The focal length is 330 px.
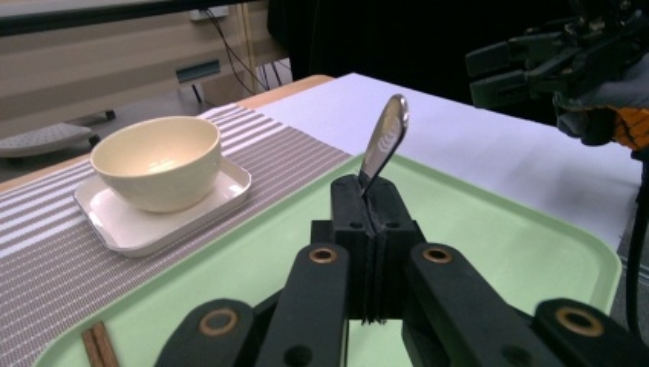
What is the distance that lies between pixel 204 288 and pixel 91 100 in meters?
1.349

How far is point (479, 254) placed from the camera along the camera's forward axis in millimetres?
289

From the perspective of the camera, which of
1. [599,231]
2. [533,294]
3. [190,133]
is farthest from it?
[190,133]

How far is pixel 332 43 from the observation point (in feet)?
4.955

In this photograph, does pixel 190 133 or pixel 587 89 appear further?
pixel 190 133

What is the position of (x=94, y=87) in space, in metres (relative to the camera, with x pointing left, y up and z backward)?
(0.882, 0.366, -1.257)

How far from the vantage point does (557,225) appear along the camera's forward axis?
305mm

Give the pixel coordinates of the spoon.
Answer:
[386, 138]

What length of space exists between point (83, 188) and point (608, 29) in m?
0.510

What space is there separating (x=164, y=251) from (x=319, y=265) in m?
0.279

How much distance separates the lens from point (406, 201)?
1.157 feet

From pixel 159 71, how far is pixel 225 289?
1.411 meters

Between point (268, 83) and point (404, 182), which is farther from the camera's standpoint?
point (268, 83)

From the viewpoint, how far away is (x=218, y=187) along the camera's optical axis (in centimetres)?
37.4

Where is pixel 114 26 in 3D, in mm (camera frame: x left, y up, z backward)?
(778, 578, -1212)

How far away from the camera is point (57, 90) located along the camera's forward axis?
1180 mm

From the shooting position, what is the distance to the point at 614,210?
33.5 cm

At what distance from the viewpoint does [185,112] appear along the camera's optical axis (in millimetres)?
1987
